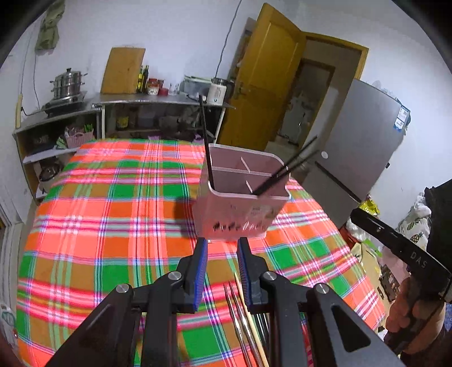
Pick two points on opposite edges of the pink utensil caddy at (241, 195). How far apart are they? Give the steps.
Physical span ≈ 17.4 cm
Opposite edges: (234, 240), (250, 149)
Span in the image = √((250 − 234)² + (240 − 149)²) = 92 px
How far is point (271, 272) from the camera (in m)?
0.079
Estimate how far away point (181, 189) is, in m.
0.376
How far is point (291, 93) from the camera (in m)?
2.877
